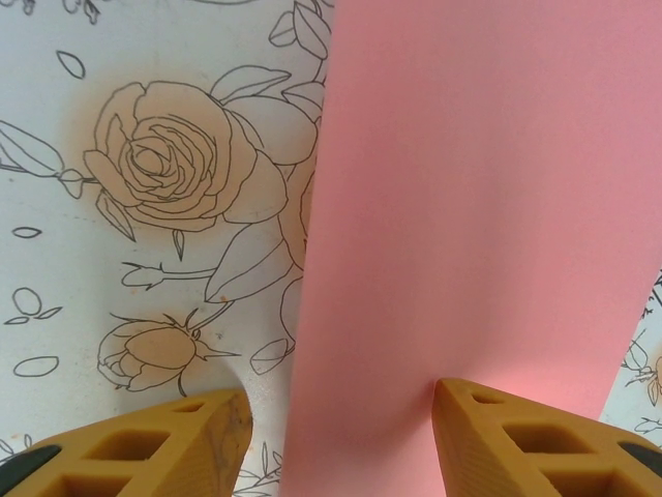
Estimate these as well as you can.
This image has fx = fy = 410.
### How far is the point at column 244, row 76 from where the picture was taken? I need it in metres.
0.070 m

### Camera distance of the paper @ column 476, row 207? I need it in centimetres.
8.4 cm

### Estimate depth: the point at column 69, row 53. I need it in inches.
2.5 in

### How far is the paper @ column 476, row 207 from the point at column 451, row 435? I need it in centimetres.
4.6 cm

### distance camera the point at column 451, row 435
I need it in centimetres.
8.1 cm

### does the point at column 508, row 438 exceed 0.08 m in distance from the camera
no

